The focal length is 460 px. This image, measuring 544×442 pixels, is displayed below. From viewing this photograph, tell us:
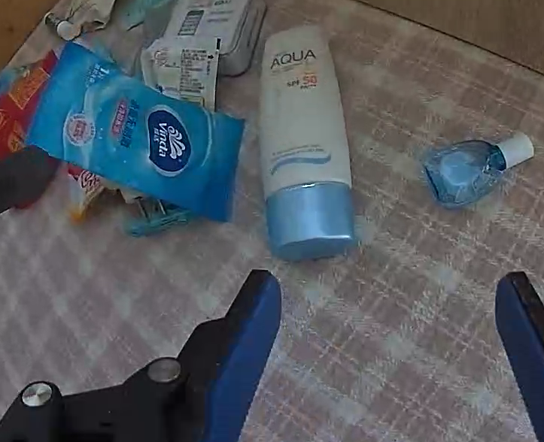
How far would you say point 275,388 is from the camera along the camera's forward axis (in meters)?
0.223

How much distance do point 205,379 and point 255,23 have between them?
0.261m

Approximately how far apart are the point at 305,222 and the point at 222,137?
9.1 centimetres

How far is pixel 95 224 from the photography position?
0.990 feet

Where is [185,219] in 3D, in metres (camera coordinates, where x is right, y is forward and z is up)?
(-0.050, 0.265, 0.000)

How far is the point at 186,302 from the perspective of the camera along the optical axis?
257 millimetres

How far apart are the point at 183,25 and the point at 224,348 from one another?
0.260 m

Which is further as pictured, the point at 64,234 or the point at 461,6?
the point at 64,234

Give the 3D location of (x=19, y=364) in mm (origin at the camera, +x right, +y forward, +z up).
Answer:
(-194, 299, -110)

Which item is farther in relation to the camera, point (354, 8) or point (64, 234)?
point (64, 234)

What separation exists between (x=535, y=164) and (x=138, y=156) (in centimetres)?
20.4

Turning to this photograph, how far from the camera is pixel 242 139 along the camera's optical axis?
0.900ft

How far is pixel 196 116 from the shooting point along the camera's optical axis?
0.869 feet

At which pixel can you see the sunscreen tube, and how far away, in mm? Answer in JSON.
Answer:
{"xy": [304, 139], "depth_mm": 224}

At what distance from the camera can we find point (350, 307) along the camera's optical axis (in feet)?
0.721

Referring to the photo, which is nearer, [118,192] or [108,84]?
[108,84]

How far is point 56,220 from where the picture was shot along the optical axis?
1.051ft

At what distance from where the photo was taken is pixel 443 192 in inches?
8.02
